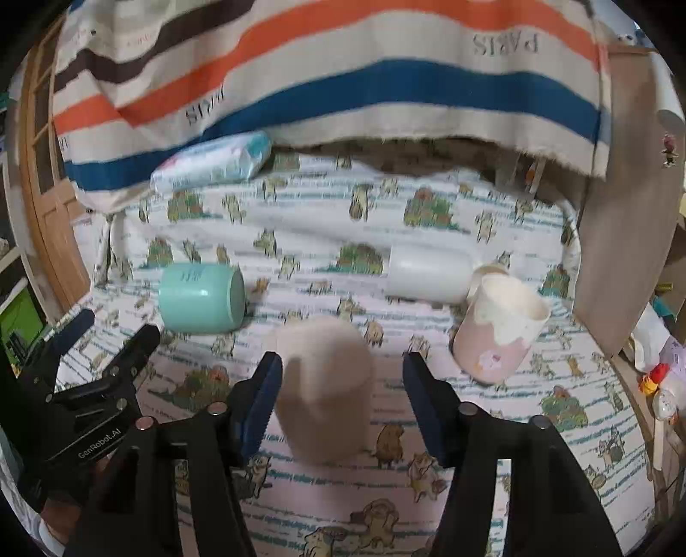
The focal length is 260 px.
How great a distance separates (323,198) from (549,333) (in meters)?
0.392

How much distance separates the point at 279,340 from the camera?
6.20 inches

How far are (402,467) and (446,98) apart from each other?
1.352 ft

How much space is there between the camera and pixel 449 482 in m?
0.159

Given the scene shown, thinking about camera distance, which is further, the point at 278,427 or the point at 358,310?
the point at 358,310

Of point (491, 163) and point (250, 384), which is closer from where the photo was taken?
point (250, 384)

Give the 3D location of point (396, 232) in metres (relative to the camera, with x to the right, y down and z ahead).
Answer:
(0.079, -0.085, 0.378)

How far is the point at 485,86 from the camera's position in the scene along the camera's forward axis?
25.5cm

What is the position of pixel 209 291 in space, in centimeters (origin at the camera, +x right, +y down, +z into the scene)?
(-14.4, 0.2, 26.0)

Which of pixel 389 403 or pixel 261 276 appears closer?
pixel 389 403

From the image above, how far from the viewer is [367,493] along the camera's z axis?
0.519ft

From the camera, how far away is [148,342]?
0.134m

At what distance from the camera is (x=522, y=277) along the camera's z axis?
0.392 meters

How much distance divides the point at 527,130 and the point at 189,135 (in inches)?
22.56

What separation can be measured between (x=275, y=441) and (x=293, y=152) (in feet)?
1.498

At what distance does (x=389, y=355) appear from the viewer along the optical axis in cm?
28.4

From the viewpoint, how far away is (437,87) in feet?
0.805

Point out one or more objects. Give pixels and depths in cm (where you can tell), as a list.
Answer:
- pink cup [497, 330]: 20.6 cm
- cat-print table [502, 492]
- beige cup [325, 390]: 13.4 cm
